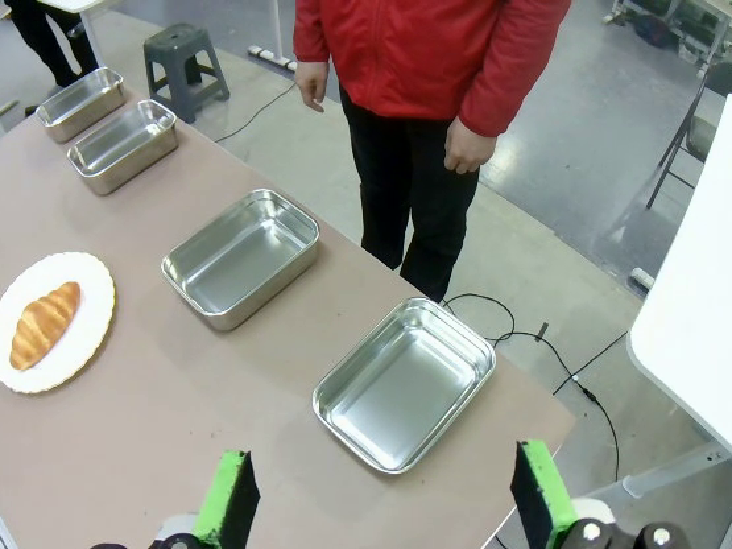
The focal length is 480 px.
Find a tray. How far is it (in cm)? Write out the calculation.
Pixel: (404, 383)
Endpoints: (361, 343), (450, 424)
Apparent size = √((450 - 361)² + (424 - 343)²) = 120 px
Physical size ≈ 13.0 cm
Depth = focal length × physical size / apparent size = 480 × 13.0 / 120 = 52.0 cm
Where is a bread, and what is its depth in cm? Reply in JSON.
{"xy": [46, 317], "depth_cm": 53.6}
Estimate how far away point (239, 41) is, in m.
2.58
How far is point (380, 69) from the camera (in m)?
0.74
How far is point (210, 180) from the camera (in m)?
0.70
